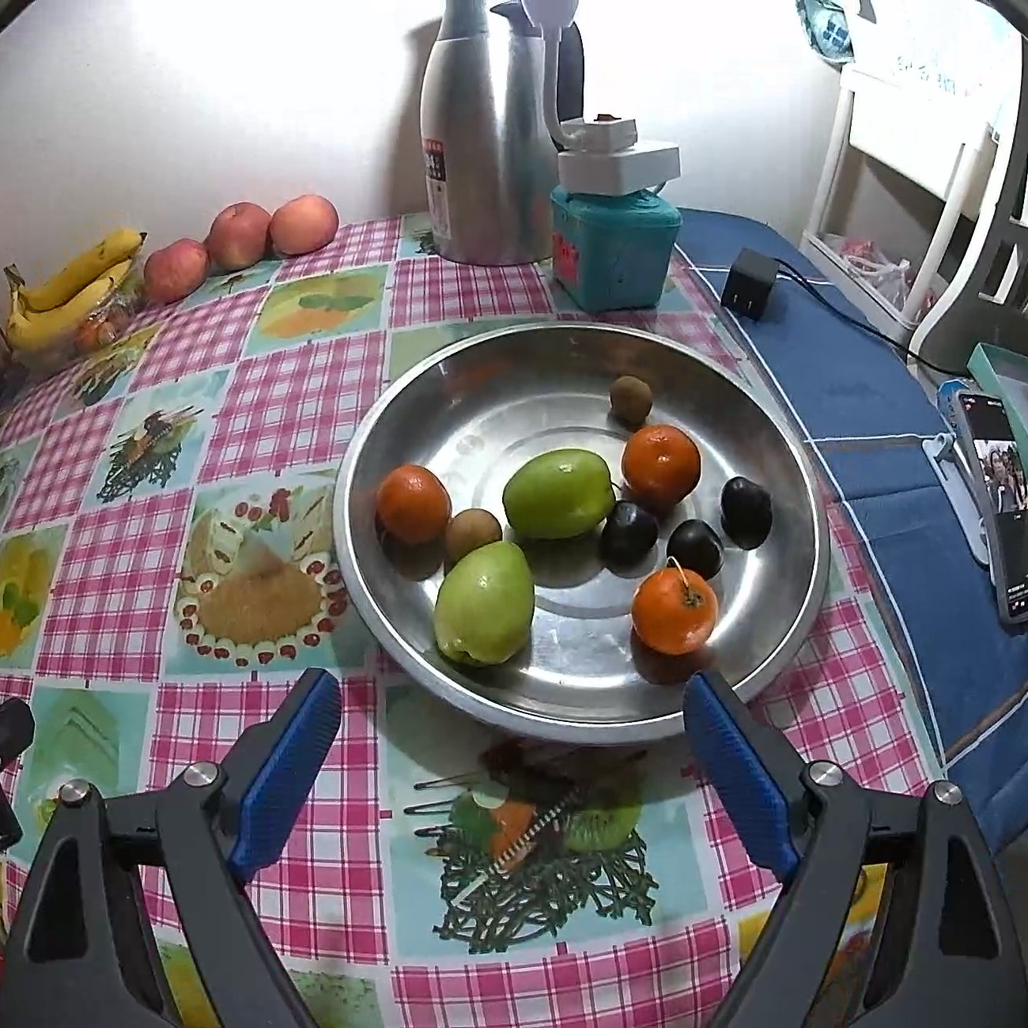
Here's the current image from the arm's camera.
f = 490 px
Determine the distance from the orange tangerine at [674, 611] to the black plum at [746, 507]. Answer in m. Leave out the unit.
0.079
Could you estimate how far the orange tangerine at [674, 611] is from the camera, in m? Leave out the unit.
0.181
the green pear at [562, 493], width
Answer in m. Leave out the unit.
0.048
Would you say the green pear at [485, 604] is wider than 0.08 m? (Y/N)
N
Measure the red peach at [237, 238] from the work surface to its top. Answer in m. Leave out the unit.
0.062
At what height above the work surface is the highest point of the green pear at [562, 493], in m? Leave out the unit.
0.038
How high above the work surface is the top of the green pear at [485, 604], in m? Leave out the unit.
0.035
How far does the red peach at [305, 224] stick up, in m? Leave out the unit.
0.054
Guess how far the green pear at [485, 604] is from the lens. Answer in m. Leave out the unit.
0.180
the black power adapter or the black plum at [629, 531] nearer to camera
black plum
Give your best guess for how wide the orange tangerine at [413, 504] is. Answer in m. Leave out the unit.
0.036
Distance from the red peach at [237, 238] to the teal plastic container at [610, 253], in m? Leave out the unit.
0.388
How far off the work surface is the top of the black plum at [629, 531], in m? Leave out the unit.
0.020
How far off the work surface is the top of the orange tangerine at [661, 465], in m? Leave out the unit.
0.035
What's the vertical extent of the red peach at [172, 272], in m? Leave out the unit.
0.056
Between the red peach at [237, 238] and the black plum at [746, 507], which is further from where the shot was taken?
red peach
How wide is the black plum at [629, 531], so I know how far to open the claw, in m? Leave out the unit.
0.024
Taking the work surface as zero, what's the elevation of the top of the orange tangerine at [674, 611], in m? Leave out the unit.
0.036
